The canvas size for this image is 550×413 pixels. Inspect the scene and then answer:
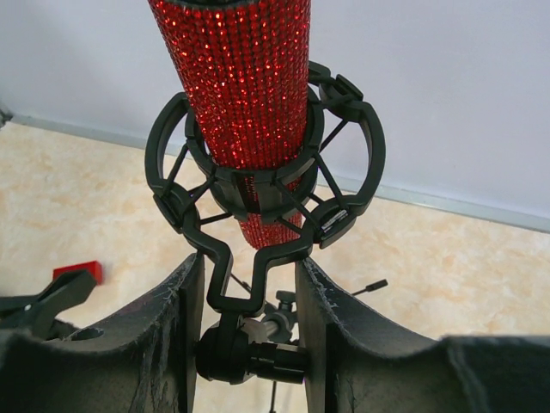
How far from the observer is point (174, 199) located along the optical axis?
140 mm

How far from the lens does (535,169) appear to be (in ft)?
1.67

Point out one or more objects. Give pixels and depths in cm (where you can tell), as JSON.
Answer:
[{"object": "glittery red microphone", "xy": [241, 77], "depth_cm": 9.3}, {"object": "small red block", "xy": [94, 270]}]

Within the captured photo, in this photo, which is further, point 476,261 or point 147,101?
point 147,101

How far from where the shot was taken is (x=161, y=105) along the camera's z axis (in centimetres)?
60.5

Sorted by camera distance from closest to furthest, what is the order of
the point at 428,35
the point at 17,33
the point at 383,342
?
the point at 383,342 → the point at 428,35 → the point at 17,33

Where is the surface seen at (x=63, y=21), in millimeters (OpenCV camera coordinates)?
(-294, -257, 501)

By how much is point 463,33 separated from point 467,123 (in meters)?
0.13

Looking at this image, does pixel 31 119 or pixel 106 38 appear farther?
pixel 31 119

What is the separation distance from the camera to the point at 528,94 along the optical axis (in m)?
0.42

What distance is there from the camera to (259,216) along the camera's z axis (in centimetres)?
14.8

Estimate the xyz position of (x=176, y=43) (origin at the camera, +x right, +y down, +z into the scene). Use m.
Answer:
(-0.024, -0.039, 0.089)

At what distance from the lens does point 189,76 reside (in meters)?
0.10

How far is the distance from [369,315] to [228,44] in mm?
71

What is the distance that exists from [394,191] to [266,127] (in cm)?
53.6

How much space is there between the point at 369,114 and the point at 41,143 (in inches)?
28.27

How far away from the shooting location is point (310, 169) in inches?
5.61

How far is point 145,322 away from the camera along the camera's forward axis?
79 millimetres
